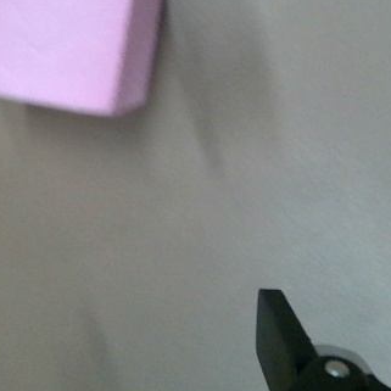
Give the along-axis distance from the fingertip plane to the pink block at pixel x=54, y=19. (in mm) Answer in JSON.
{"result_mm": 17}
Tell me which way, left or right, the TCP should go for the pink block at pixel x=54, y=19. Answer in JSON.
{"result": "left"}
